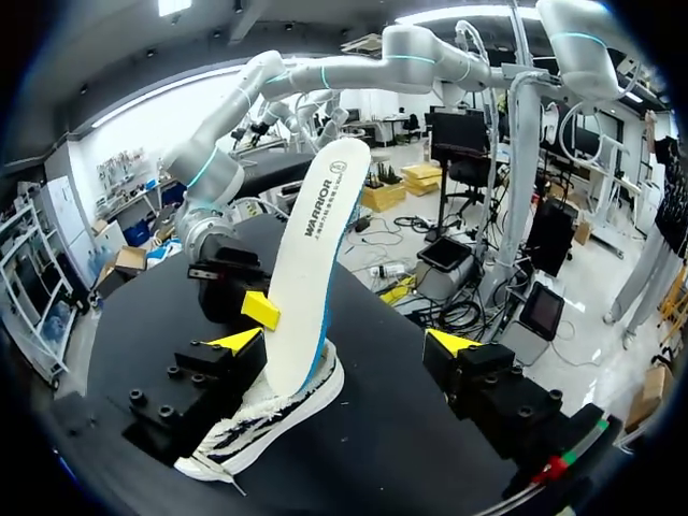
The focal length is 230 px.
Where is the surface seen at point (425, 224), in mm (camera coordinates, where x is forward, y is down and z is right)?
(1990, -263, 722)

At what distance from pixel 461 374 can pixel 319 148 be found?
6.728 ft

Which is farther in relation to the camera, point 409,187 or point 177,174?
point 409,187

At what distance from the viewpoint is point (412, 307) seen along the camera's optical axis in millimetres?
1141

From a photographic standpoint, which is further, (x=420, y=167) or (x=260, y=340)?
(x=420, y=167)

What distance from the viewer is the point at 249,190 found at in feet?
4.000

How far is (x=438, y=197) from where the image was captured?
8.239 ft

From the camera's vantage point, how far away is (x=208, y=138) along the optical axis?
0.303 meters

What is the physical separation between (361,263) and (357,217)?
1.868ft

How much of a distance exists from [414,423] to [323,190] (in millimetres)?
255

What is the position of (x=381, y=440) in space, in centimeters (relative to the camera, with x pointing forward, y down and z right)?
(17.5, 19.6, 3.6)

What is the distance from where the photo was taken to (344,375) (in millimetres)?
247

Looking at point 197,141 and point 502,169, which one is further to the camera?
point 502,169

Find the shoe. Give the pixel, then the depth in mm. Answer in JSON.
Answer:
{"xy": [274, 425], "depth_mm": 164}

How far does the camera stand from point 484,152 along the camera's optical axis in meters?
1.110

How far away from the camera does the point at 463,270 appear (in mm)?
1015

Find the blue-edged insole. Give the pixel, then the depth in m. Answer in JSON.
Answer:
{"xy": [314, 253], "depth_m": 0.184}

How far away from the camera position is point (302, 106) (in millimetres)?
1186

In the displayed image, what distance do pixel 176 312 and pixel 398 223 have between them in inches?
77.81
